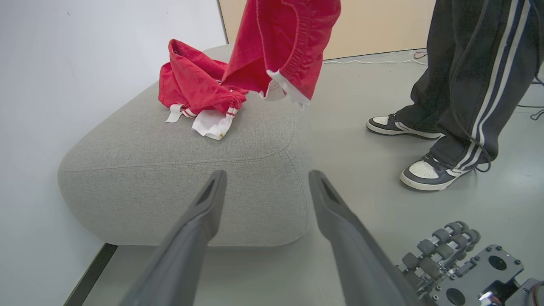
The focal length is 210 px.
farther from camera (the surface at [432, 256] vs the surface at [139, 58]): The surface at [139, 58]
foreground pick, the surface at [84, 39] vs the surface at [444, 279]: The surface at [444, 279]
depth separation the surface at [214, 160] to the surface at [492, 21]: 3 inches
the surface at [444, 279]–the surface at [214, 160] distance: 15 inches
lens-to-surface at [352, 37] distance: 66 inches
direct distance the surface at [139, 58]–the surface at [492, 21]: 38 inches
